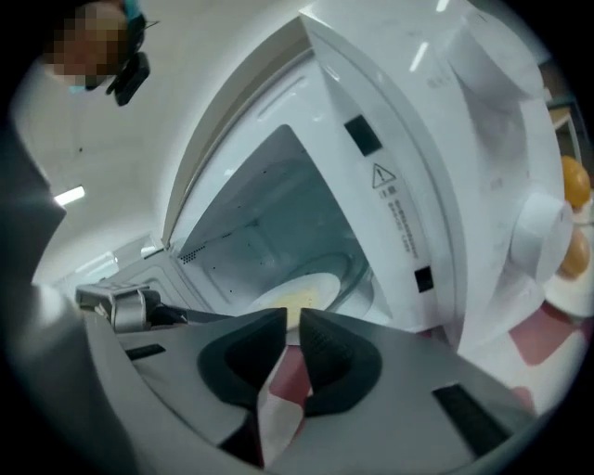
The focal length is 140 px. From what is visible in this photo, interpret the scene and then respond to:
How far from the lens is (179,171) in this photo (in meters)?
1.273

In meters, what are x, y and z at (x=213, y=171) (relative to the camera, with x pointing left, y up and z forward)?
(0.072, 0.060, 0.107)

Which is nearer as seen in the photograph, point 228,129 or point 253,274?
point 228,129

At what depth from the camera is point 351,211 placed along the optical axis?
7.7cm

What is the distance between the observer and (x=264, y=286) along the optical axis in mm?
351

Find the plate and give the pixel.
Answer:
(302, 296)

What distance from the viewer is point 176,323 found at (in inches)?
3.79

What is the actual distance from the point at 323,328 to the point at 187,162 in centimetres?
193.5

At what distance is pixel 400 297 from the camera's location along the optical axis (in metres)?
0.085

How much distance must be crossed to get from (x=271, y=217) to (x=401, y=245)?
1.216 feet

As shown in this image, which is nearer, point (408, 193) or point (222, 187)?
point (408, 193)

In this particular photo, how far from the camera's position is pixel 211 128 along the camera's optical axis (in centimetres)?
103.3

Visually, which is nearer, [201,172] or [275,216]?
[201,172]

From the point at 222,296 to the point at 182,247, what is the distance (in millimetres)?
129

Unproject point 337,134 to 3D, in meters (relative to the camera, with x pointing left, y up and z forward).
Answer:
(-0.023, 0.056, 0.064)

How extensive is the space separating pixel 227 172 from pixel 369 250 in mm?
121

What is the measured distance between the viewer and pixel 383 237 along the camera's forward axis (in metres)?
0.075

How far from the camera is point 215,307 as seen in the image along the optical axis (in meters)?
0.234
